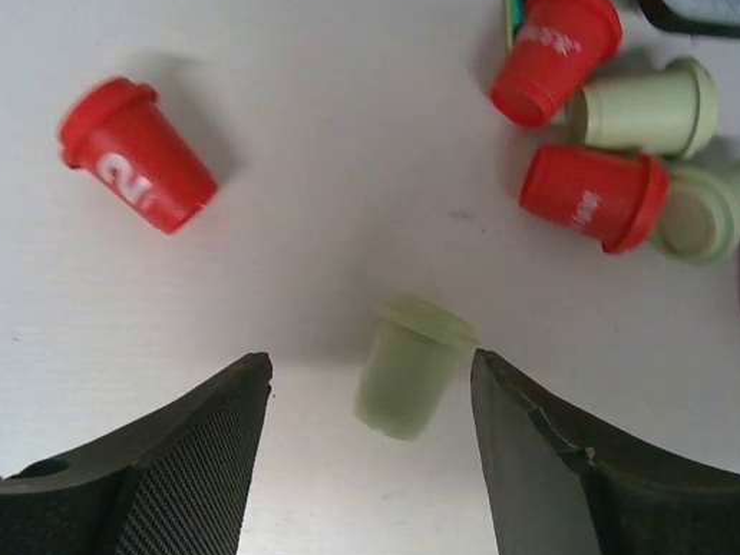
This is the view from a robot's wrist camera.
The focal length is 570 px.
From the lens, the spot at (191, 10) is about 20.6 cm away.
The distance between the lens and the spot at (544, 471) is 9.0 cm.
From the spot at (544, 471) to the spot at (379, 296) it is 12.0 cm.
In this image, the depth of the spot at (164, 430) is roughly 9.2 cm.
